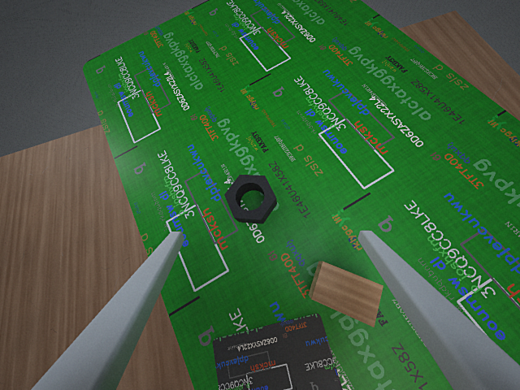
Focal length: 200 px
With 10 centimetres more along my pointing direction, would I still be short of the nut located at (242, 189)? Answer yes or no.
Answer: No
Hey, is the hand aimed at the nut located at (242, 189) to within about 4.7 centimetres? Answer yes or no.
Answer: Yes
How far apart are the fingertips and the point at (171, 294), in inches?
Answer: 4.4 inches
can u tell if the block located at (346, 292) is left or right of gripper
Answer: Right
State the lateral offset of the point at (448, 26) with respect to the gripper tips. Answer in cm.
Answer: 21.0 centimetres right
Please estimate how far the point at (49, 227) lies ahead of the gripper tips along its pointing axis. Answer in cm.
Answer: 6.9 centimetres
